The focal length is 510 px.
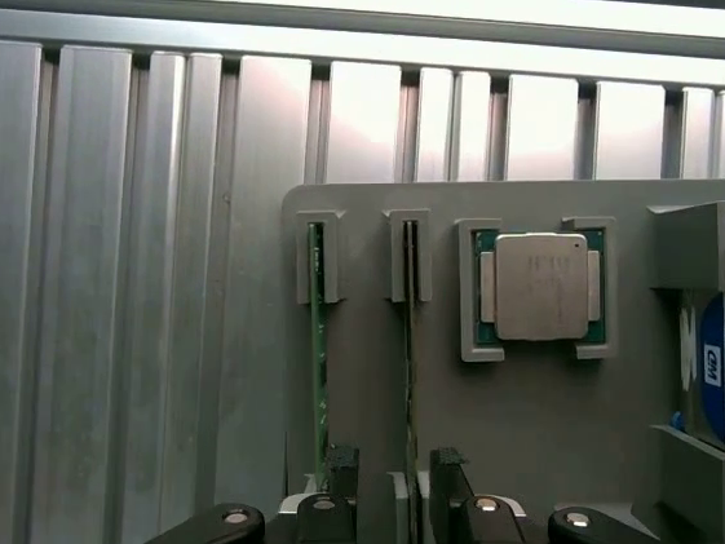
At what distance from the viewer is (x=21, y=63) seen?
225 millimetres

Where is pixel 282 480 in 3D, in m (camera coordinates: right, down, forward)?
(-0.035, 0.092, 0.224)

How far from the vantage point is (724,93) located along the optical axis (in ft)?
0.746

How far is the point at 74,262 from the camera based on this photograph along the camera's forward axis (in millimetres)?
225

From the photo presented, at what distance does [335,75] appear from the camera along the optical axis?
226mm

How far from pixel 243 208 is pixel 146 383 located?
0.088m

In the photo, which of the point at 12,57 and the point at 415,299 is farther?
the point at 12,57

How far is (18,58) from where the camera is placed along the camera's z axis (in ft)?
0.739

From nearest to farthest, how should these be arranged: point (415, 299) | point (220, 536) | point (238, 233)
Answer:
1. point (220, 536)
2. point (415, 299)
3. point (238, 233)

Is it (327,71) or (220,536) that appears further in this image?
(327,71)

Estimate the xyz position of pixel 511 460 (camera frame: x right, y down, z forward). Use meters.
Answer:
(0.064, 0.081, 0.216)

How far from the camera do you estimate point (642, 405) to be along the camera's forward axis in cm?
21.7

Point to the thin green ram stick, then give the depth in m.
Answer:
(410, 344), 0.207 m

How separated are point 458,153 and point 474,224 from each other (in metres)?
0.040

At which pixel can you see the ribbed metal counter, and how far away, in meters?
[111, 279], 0.226 meters

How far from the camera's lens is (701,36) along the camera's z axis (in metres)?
0.227

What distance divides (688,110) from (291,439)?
0.231 metres

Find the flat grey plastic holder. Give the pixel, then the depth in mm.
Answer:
(526, 408), 216 mm

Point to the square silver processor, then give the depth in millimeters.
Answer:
[540,286], 202 millimeters

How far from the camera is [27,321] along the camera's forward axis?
0.225 m

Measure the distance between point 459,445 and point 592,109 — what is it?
0.162m
